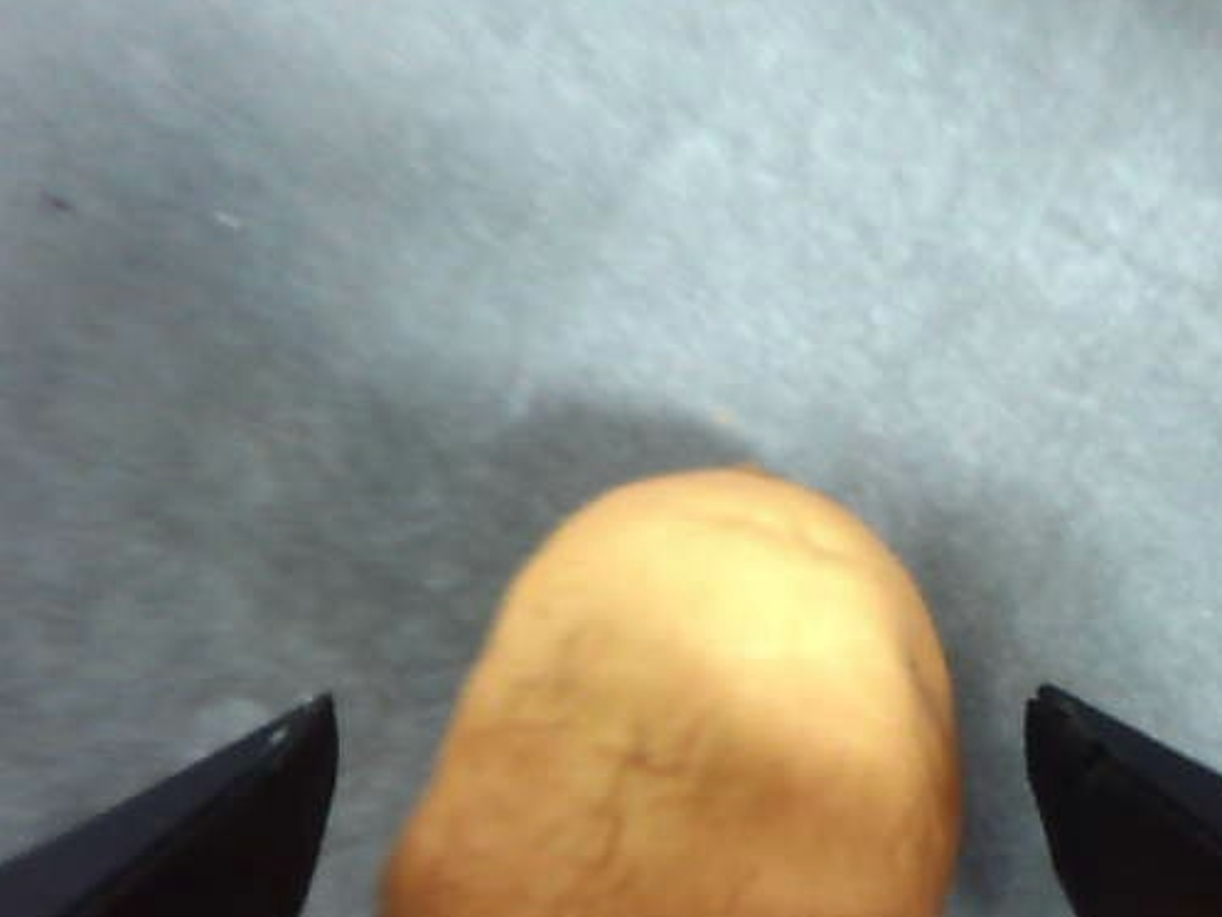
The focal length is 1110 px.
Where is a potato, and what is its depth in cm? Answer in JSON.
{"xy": [692, 800], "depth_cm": 11.2}
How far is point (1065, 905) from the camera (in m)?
0.159
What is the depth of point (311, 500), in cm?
18.0
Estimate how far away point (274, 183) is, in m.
0.189
